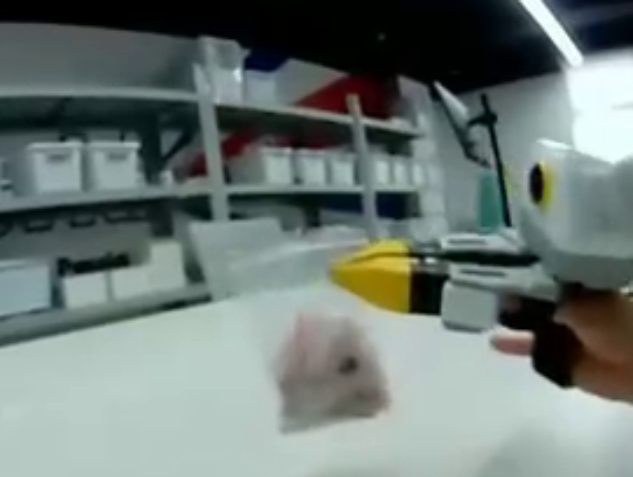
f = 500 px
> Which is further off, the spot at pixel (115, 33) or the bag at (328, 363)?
The spot at pixel (115, 33)
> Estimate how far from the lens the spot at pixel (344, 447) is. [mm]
323 mm
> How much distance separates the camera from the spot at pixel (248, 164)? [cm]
273.2 cm
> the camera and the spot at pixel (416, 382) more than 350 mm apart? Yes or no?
Yes
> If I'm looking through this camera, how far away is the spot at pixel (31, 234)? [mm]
2006 mm
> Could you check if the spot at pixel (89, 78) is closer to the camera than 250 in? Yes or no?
Yes
